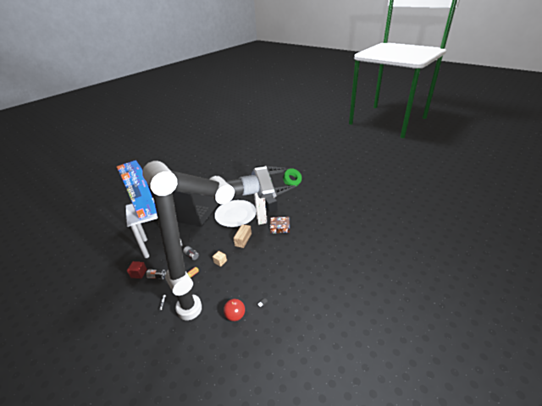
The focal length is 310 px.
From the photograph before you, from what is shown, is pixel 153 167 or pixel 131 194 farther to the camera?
pixel 131 194

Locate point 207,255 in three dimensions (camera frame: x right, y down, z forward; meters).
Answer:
(-0.266, 0.220, 1.284)

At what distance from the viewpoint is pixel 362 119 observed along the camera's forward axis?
2.274 meters

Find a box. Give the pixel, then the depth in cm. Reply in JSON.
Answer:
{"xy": [279, 224], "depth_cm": 136.9}

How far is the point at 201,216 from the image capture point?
4.828 feet

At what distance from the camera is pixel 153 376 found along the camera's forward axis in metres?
0.912

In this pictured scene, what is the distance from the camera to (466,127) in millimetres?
2082

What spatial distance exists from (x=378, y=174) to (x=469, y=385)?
3.506 feet

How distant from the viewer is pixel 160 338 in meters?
1.005

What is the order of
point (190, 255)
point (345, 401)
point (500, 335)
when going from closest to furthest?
point (345, 401) → point (500, 335) → point (190, 255)

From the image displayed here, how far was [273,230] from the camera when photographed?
1.360 metres

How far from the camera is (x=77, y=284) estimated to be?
3.944 feet

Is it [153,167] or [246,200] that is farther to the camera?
[246,200]

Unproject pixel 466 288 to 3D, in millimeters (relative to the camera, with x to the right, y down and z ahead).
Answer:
(688, 303, 1089)

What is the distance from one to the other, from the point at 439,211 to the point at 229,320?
1.056m

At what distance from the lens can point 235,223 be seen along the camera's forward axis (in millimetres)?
1417

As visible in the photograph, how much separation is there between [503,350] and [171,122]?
7.810 feet

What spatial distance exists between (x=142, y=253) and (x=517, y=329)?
1351 millimetres

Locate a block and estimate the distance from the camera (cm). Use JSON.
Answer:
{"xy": [242, 236], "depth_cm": 129.3}

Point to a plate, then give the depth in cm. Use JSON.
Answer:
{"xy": [235, 213], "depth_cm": 148.7}
